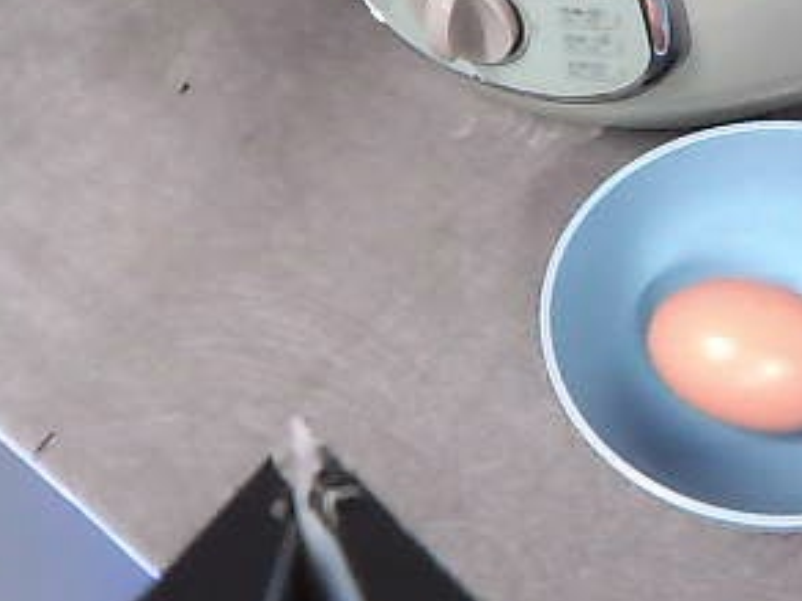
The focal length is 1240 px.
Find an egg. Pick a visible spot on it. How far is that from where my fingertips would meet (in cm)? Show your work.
Where the fingertips would meet: pixel (304, 484), depth ≈ 13.4 cm
Egg: pixel (753, 352), depth ≈ 34.9 cm
Ahead = object depth - fingertip depth = 34.9 - 13.4 = 21.5 cm
Right of the fingertips ≈ 12.6 cm
Down from the fingertips ≈ 0.4 cm
Distance = √(ahead² + right² + down²) = √(21.5² + 12.6² + 0.4²) = 24.9 cm
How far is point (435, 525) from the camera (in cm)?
39.5
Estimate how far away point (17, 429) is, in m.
0.461
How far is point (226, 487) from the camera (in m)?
0.424
